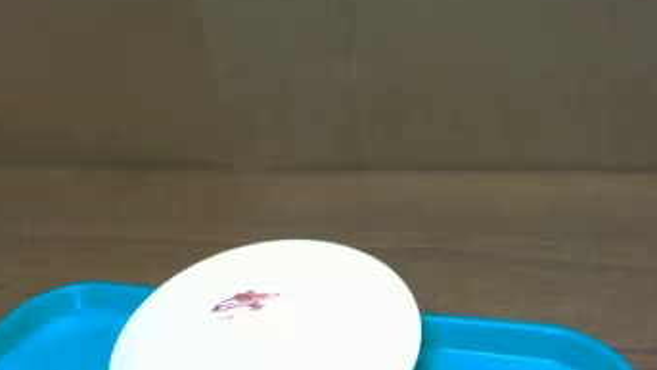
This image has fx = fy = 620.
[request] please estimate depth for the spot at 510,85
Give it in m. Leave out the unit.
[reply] 0.580
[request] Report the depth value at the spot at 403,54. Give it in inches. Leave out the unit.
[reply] 23.3
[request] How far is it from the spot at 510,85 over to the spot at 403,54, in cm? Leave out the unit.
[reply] 10.2
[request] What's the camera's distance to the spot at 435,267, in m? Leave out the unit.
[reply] 0.473
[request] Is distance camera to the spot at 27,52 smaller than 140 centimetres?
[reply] yes
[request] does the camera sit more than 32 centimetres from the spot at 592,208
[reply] yes
